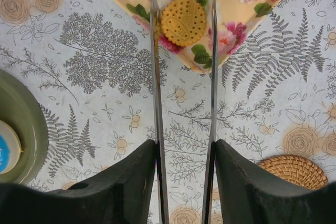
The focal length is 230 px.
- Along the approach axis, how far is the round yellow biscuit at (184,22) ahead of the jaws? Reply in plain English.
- Along where the gripper points, the separation between its tips and the round yellow biscuit at (184,22) is 145 mm.
